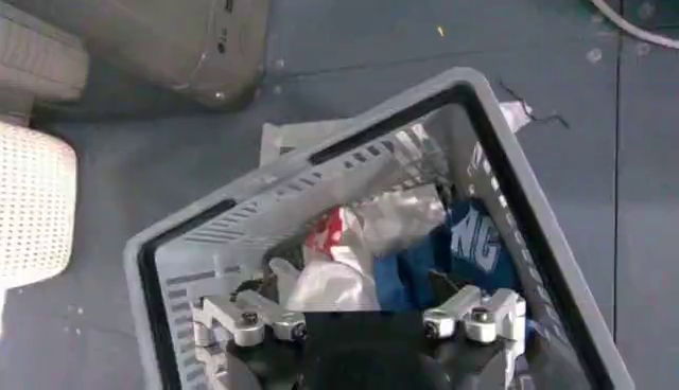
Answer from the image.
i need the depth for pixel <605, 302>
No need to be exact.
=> 40 cm
